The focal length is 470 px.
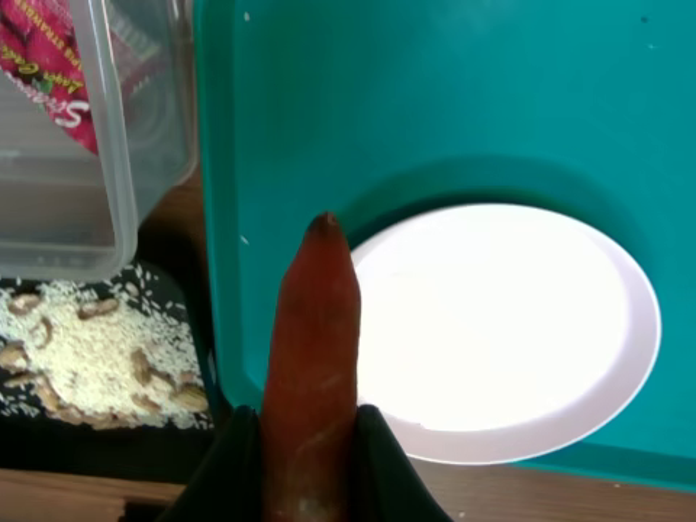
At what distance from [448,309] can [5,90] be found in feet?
0.88

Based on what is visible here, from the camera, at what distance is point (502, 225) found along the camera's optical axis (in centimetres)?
23.7

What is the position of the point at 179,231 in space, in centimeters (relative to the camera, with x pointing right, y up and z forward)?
(-9.9, 1.7, 26.7)

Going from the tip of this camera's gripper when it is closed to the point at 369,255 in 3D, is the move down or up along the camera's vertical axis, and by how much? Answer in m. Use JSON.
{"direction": "up", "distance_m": 0.037}

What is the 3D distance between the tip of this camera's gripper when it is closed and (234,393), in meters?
0.24

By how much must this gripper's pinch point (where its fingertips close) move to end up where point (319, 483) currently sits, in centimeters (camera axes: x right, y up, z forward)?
(0.5, -0.2, -1.9)

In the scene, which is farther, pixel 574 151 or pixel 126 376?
pixel 126 376

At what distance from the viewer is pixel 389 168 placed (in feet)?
0.79

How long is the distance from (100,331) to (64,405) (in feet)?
0.28

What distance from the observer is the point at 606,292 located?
0.26 meters

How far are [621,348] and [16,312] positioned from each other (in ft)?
1.23

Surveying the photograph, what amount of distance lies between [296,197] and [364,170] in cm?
3.9

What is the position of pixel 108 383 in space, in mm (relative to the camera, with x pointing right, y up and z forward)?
(-172, -88, 321)

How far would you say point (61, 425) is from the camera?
35.4 cm

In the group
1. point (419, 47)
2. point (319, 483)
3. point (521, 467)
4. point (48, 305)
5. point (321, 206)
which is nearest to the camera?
point (319, 483)

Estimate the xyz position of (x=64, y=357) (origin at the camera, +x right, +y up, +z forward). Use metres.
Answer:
(-0.199, -0.068, 0.312)

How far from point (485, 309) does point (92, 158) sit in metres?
0.23

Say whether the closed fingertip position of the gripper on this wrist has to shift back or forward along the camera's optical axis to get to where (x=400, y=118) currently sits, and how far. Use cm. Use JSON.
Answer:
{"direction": "forward", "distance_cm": 13.4}

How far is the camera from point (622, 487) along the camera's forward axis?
1.137 feet

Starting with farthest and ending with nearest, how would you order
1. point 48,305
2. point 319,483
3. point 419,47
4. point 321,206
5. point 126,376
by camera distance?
point 126,376, point 48,305, point 321,206, point 419,47, point 319,483

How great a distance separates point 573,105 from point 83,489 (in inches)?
19.01

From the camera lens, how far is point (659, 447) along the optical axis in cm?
32.1

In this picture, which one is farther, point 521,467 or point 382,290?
point 521,467

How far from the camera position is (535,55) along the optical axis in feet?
0.70

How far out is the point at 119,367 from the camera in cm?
31.4

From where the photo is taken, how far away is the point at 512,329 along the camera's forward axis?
27.5 centimetres

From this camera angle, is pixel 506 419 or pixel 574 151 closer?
pixel 574 151
